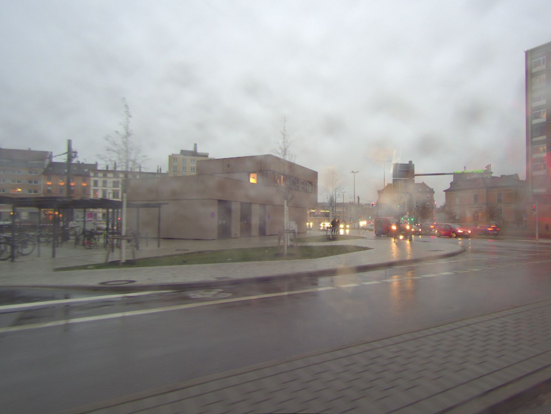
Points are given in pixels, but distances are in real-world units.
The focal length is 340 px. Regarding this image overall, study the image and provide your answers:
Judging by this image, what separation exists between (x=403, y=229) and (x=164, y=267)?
27.6m

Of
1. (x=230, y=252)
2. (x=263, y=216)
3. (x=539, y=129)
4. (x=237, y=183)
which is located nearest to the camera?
(x=230, y=252)

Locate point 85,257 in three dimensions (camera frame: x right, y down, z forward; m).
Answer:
(-7.84, 2.01, 14.51)

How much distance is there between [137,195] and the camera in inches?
1096

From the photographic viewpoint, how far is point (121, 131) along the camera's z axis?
42.5 feet

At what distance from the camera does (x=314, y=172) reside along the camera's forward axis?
143ft

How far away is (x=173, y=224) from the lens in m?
26.1

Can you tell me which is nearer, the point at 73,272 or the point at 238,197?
the point at 73,272

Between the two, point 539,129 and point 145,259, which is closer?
point 145,259

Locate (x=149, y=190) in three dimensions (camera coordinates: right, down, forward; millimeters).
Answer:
(-9801, -1205, 27217)

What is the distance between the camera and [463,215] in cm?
5831

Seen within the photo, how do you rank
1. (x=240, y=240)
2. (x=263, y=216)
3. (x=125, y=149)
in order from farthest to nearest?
(x=263, y=216) > (x=240, y=240) > (x=125, y=149)

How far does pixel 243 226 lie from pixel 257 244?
8.53m

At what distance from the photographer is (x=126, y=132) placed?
12.9 meters

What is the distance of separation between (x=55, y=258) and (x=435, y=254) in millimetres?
15169

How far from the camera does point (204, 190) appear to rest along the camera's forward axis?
81.6ft

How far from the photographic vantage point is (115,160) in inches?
483

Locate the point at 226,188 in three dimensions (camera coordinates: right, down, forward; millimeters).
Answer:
(-3778, -1362, 26501)

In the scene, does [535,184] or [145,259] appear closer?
[145,259]

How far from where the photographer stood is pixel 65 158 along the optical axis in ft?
83.8

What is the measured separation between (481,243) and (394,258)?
5565 centimetres

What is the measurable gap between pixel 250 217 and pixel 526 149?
72.2 metres

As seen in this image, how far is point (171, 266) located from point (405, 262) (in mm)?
7754
